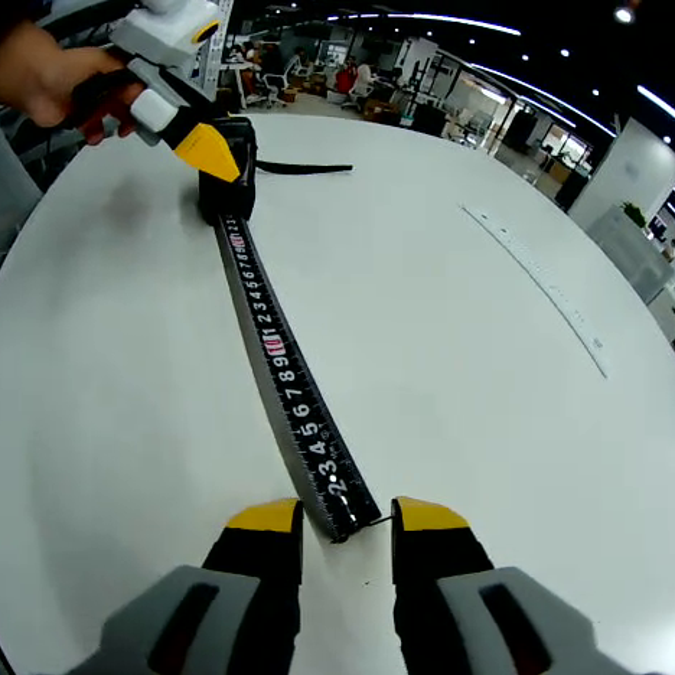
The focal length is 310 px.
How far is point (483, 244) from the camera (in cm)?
31.9
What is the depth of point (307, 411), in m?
0.14
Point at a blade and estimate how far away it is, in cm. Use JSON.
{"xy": [280, 362], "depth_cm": 15.4}
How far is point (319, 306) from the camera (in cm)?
19.5
